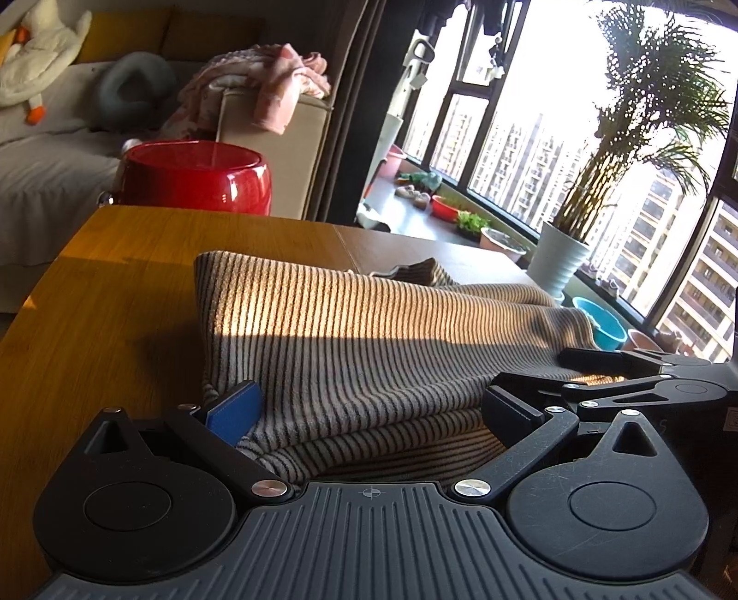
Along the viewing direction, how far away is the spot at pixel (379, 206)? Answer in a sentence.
Measured from the camera, the spot at pixel (379, 206) is 2.39 metres away.

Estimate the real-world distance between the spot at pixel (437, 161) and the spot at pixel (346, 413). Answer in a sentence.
The vector from the spot at pixel (437, 161) to the spot at pixel (346, 413) has a length of 3.55 metres.

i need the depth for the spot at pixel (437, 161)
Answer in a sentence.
Seen from the camera, the spot at pixel (437, 161) lies at a depth of 3.27 metres.

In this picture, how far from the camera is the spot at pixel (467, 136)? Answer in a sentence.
The distance between the lens and the spot at pixel (467, 136) is 2.86 metres.

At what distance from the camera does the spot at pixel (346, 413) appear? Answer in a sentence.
Relative to the camera, the spot at pixel (346, 413) sits at a depth of 0.14 metres.

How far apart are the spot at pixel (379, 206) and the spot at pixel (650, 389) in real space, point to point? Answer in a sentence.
From the spot at pixel (379, 206) to the spot at pixel (650, 389) it is 2.40 metres.

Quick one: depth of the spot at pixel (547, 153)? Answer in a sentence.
The distance from the camera to the spot at pixel (547, 153) is 2.15 metres.

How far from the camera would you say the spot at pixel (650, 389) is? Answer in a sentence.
The camera sees the spot at pixel (650, 389) at a depth of 0.12 metres.

